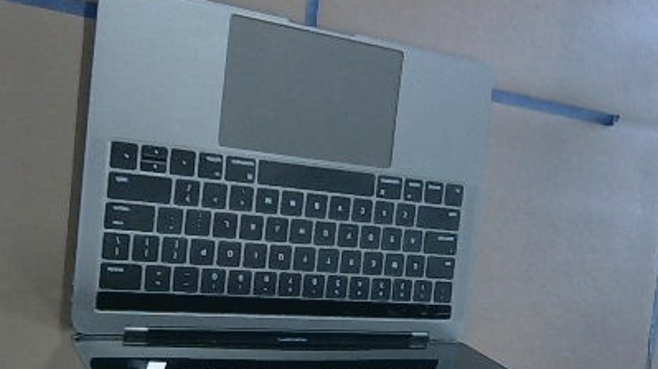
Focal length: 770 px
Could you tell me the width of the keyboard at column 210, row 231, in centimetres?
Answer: approximately 10.1 cm
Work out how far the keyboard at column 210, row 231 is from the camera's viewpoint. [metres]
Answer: approximately 0.495 m
